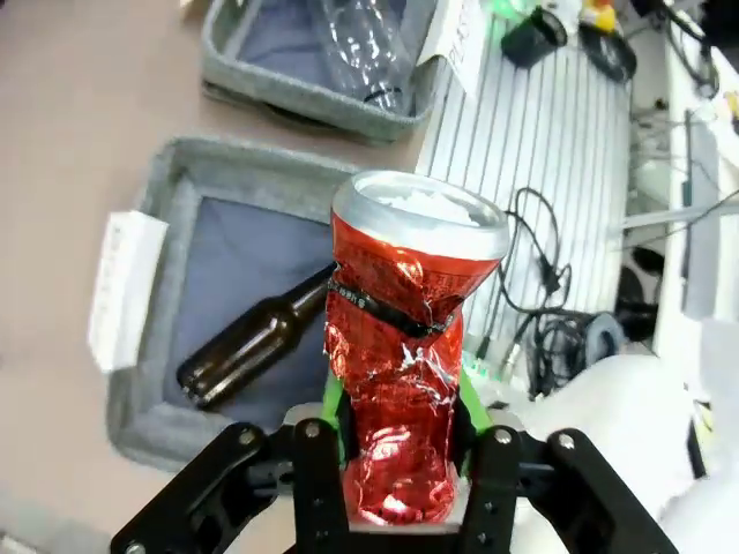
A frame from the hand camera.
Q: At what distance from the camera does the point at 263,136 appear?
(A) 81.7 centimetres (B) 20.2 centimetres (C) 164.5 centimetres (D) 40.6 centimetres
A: D
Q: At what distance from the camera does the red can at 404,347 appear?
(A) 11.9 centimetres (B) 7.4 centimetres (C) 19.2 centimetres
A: A
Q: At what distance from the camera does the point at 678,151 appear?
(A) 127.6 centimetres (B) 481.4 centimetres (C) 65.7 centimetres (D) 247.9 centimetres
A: C
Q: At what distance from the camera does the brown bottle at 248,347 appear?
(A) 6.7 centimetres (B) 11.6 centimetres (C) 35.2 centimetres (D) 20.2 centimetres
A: C
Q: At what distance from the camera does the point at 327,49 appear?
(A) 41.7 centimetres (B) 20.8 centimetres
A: A
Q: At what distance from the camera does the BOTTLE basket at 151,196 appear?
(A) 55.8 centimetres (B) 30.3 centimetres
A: B
